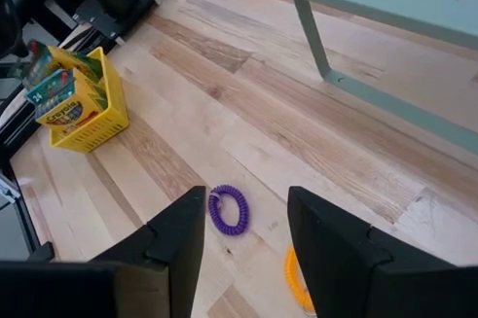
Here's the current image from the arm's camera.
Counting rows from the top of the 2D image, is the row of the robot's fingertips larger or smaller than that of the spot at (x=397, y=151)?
larger
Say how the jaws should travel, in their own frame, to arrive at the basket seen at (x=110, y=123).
left by 16.6 centimeters, down by 7.6 centimeters and forward by 34.3 centimeters
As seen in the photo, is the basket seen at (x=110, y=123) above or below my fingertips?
above
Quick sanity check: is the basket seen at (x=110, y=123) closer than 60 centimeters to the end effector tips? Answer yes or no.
yes
